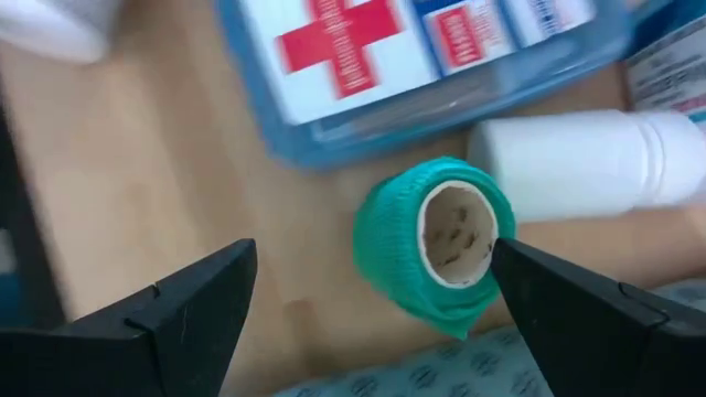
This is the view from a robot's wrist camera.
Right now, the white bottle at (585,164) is 8 centimetres from the gripper tips.
